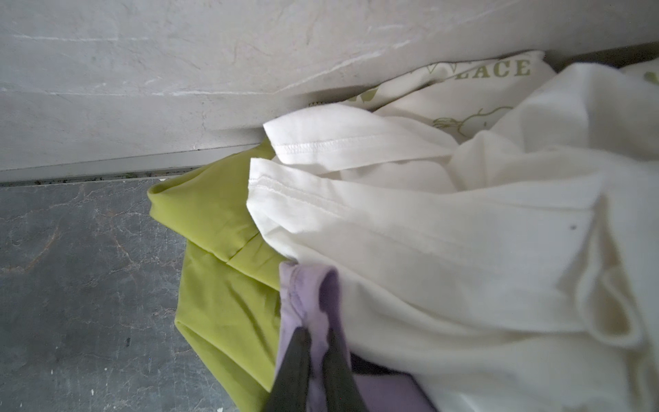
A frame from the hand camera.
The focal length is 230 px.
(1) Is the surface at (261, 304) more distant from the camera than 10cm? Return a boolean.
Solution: True
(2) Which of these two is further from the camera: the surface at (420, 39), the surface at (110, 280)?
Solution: surface at (110, 280)
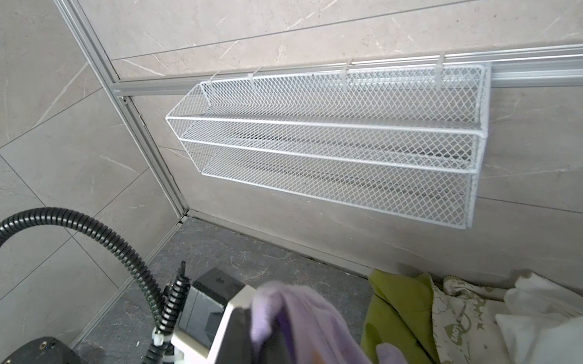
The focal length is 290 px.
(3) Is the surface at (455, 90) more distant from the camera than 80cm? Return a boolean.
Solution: False
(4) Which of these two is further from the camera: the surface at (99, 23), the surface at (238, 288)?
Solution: surface at (99, 23)
